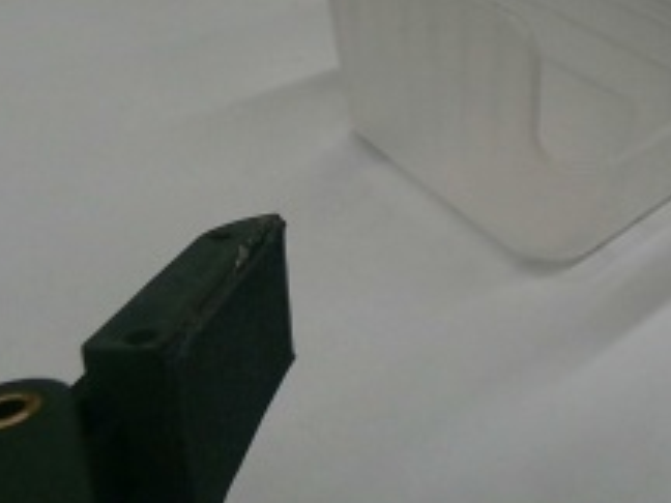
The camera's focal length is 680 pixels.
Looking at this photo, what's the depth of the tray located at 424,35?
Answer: 21.3 cm.
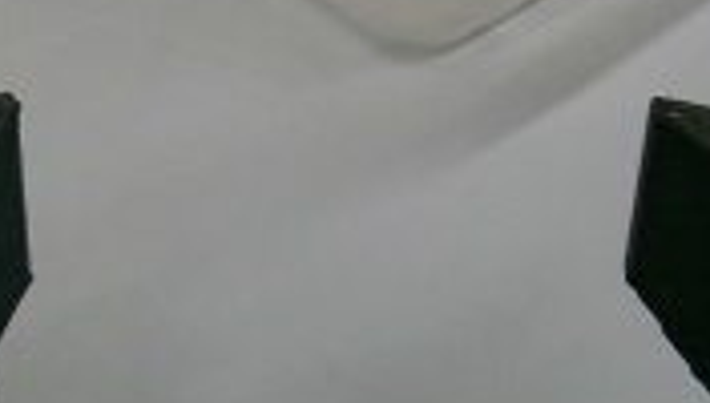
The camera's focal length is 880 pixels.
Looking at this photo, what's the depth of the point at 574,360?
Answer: 19.4 cm.
